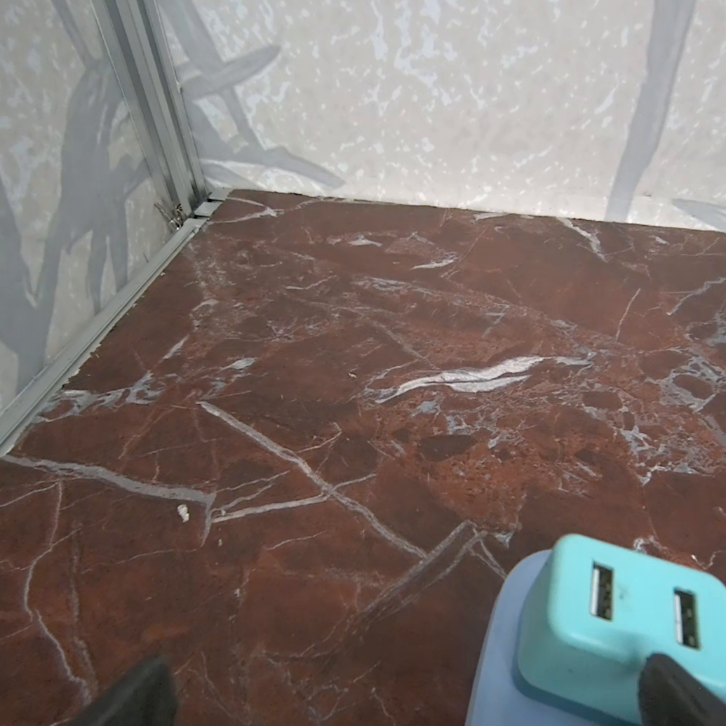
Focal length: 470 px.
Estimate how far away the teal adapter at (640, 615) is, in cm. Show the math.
Actual size ≈ 3.9 cm
Edge pixels: (610, 715), (657, 559)
Size in pixels = sqrt((657 - 610)^2 + (715 - 559)^2) = 163 px
Depth = focal length * actual size / size in pixels = 470 * 3.9 / 163 = 11.2 cm
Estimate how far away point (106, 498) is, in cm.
21.1
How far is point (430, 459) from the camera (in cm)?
22.6
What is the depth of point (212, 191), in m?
0.45
